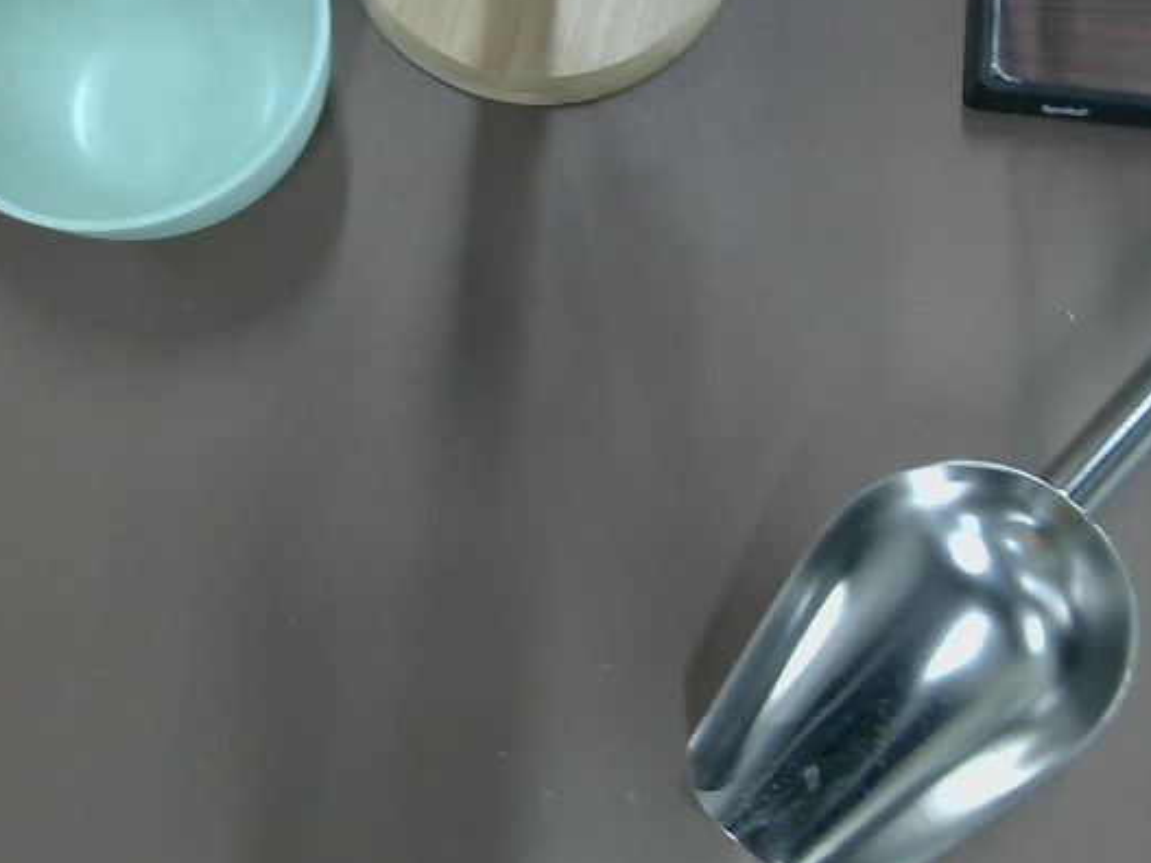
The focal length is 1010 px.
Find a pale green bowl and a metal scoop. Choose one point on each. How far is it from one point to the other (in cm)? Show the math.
Pale green bowl: pixel (112, 40), depth ≈ 36.1 cm
Metal scoop: pixel (942, 652), depth ≈ 31.5 cm
Difference across the image ≈ 34.9 cm
Depth difference = 36.1 - 31.5 = 4.6 cm
Total distance = √(difference across the image² + depth difference²) = √(34.9² + 4.6²) = 35.2 cm
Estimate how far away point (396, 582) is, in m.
0.342
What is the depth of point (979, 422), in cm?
35.1
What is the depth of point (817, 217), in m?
0.362
